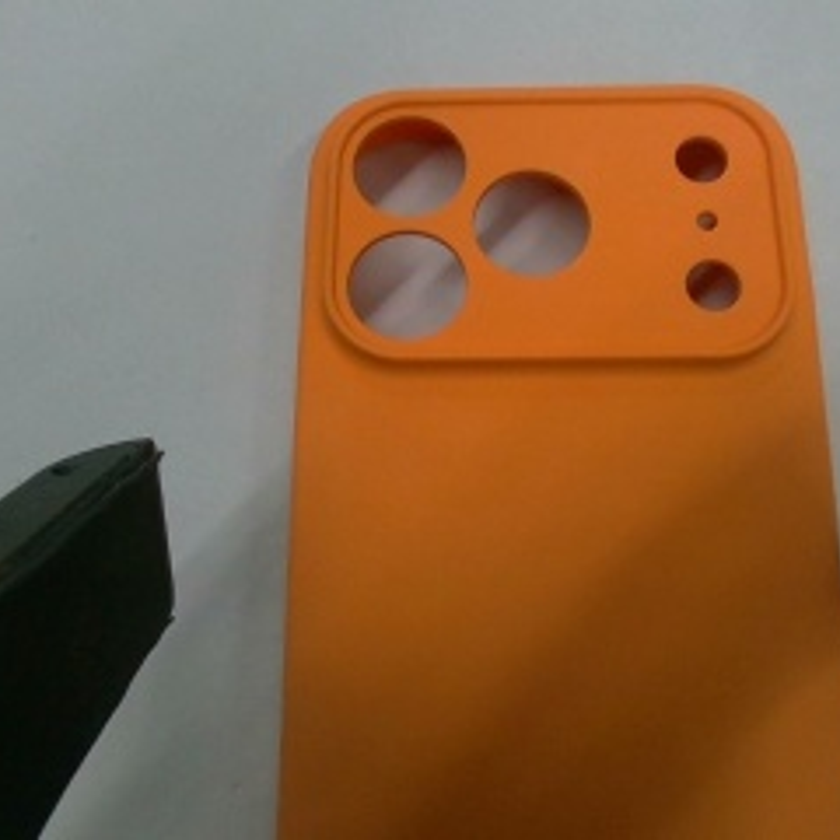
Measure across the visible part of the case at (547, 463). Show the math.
Real size ≈ 7.4 cm
Endpoints: (295, 463), (827, 463)
Apparent size = 827 - 295 = 532 px
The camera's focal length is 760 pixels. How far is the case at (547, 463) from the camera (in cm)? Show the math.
Depth = focal length * real size / apparent size = 760 * 7.4 / 532 = 10.6 cm
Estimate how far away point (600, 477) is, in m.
0.11
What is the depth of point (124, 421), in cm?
12.1
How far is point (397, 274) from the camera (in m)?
0.12
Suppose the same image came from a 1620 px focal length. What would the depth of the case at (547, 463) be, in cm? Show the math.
Depth = focal length * real size / apparent size = 1620 * 7.4 / 532 = 22.5 cm
